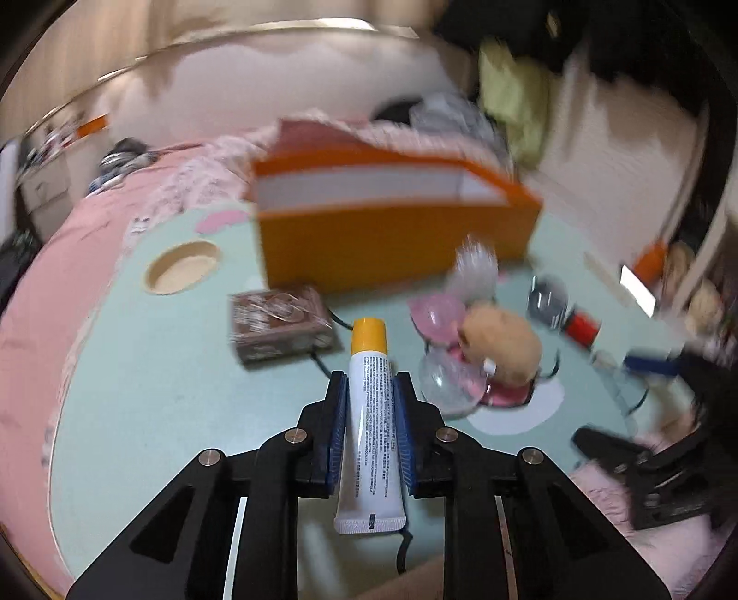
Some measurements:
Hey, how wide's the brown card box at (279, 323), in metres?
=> About 0.055 metres.
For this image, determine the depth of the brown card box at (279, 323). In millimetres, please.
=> About 145 millimetres.
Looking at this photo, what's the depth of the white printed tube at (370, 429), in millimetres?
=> About 94 millimetres.
